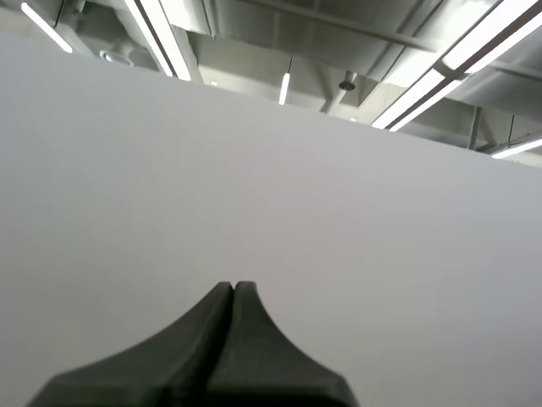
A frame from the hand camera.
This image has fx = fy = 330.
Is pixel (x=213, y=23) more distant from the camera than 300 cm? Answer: no
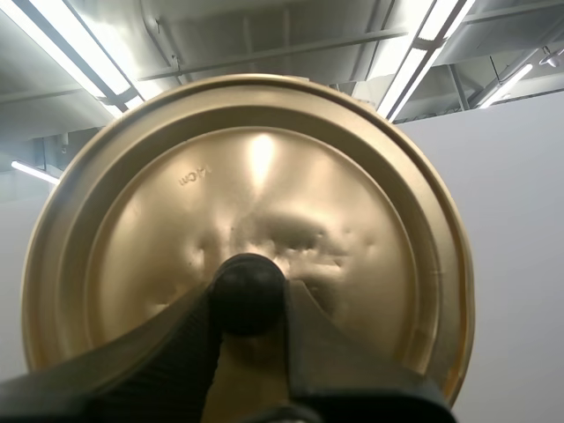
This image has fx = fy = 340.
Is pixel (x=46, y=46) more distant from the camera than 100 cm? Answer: yes
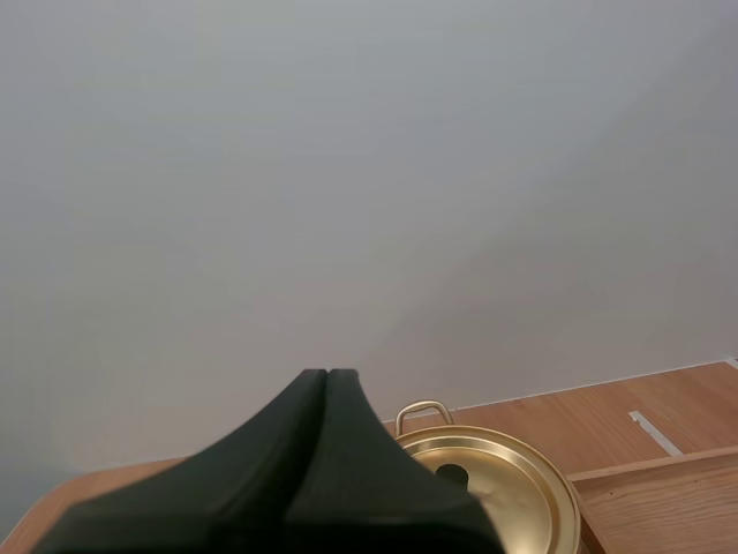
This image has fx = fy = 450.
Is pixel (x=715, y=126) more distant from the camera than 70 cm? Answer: no
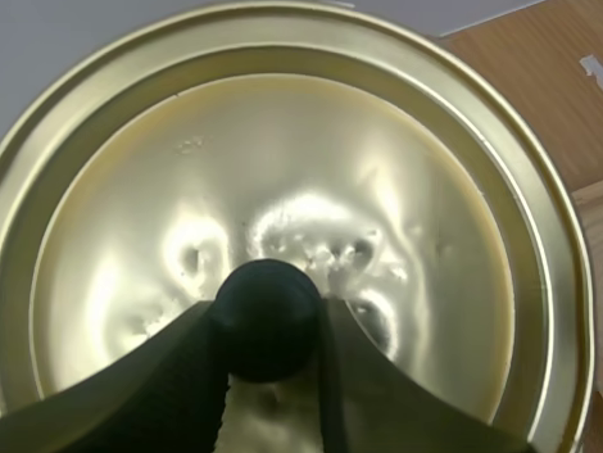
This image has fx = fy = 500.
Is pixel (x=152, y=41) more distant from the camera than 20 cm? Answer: no
